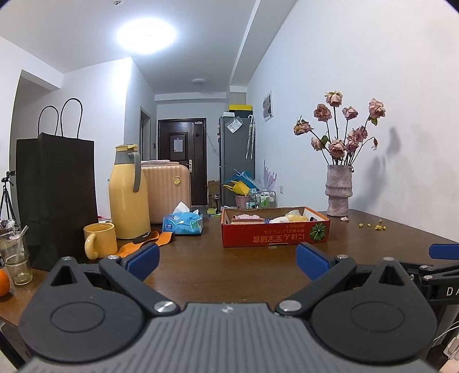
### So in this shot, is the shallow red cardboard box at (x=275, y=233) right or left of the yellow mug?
right

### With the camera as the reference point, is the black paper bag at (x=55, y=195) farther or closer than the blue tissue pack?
closer

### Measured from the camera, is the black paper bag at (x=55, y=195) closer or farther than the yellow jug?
closer

